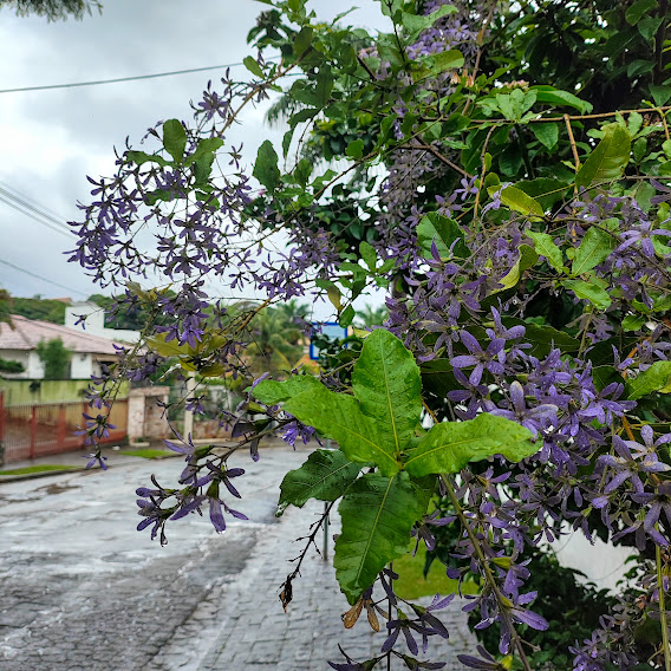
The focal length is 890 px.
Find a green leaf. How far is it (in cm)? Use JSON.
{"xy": [469, 444], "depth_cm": 89.0}
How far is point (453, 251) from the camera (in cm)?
95.5
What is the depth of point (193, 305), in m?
1.01
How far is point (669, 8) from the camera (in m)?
1.19
